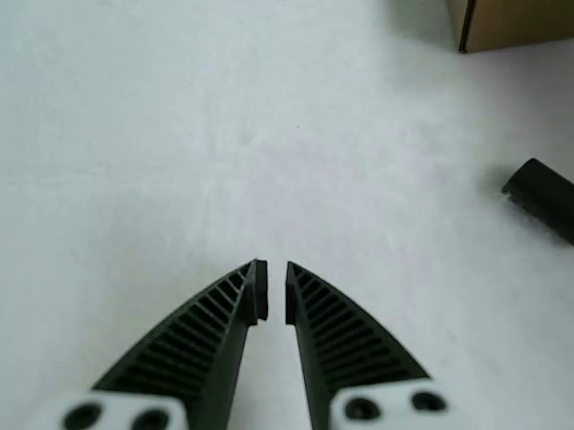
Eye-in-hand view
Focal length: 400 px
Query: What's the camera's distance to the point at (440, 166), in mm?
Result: The distance from the camera to the point at (440, 166) is 184 millimeters.
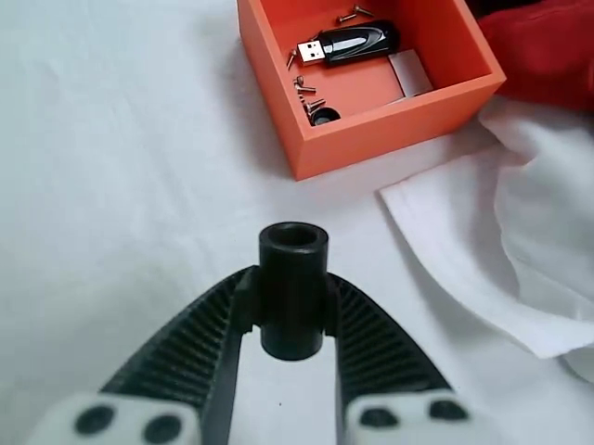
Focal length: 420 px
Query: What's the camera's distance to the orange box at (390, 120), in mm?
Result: The distance from the camera to the orange box at (390, 120) is 196 millimeters.
